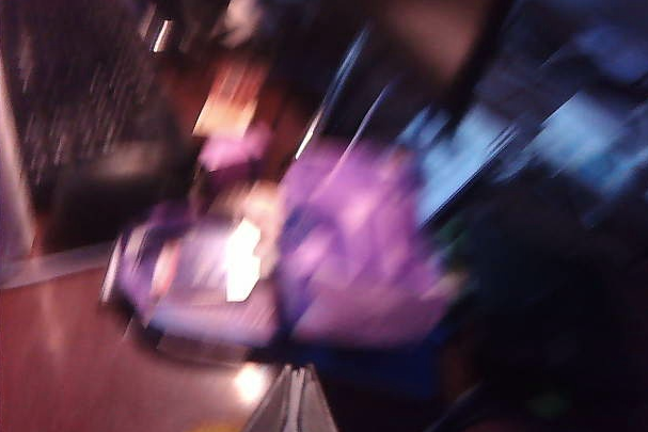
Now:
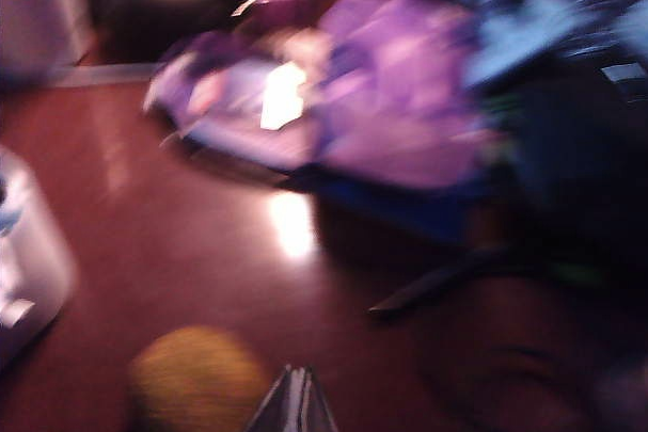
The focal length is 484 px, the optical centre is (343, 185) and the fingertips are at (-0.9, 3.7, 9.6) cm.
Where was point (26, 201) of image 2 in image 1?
out of view
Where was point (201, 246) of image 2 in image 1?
out of view
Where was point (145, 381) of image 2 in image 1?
out of view
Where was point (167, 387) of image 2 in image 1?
out of view
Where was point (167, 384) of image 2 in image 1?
out of view
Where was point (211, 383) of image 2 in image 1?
out of view
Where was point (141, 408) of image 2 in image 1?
out of view
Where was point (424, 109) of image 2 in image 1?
[392, 269]
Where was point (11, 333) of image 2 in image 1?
out of view
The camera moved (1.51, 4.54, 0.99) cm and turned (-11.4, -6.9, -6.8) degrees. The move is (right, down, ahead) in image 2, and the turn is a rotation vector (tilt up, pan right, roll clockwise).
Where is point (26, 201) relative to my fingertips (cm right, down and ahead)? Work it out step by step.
Same point in image 1: out of view, so can't triangulate
Depth ~ 20.6 cm
Right of the camera = (x - centre x) * depth / focal length = (26 - 343) * 20.6 / 484 = -13.5 cm
Down from the camera = (y - centre y) * depth / focal length = (201 - 185) * 20.6 / 484 = 0.7 cm
From the fingertips = (right, down, depth) - fingertips = (-13.5, 0.7, 20.6) - (-0.9, 3.7, 9.6) = (-12.6, -3.0, 11.0) cm
Would closing now pinch that exact spot? no
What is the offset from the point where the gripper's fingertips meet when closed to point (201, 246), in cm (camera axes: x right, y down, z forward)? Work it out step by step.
Same point in image 1: out of view, so can't triangulate
Depth ~ 30.4 cm
Right of the camera = (x - centre x) * depth / focal length = (201 - 343) * 30.4 / 484 = -8.9 cm
Down from the camera = (y - centre y) * depth / focal length = (246 - 185) * 30.4 / 484 = 3.8 cm
From the fingertips = (right, down, depth) - fingertips = (-8.9, 3.8, 30.4) - (-0.9, 3.7, 9.6) = (-8.0, 0.1, 20.8) cm
Would closing now pinch that exact spot? no
